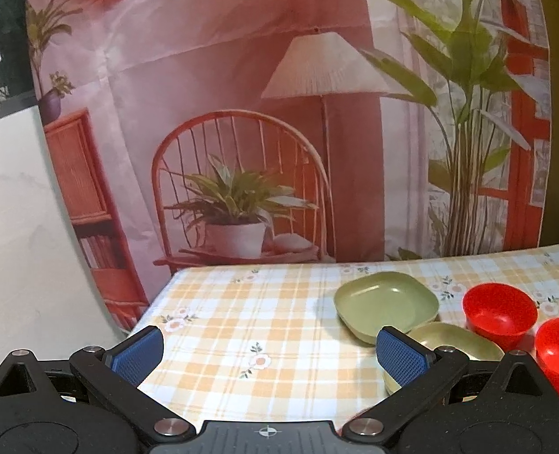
the spot at pixel (375,85) depth estimate:
58 cm.
the spot at pixel (145,201) z distance from camera:
79 cm.
closer to viewer the spot at pixel (378,264) vs the spot at pixel (104,199):
The spot at pixel (378,264).
